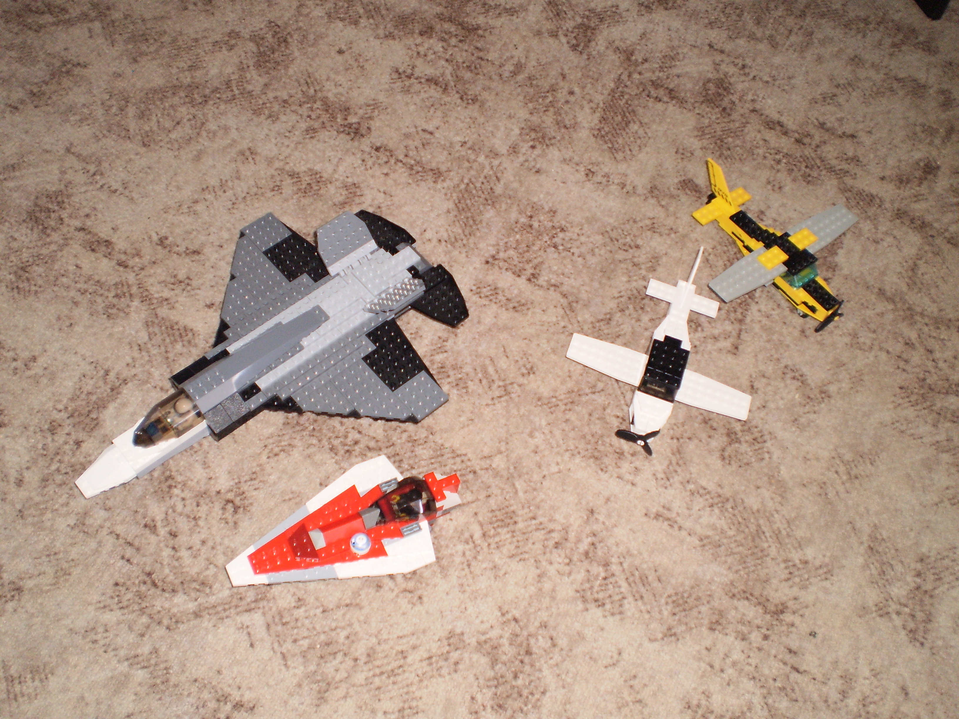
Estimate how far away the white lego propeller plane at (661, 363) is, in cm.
86.0
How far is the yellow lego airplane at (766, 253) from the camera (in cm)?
93.2
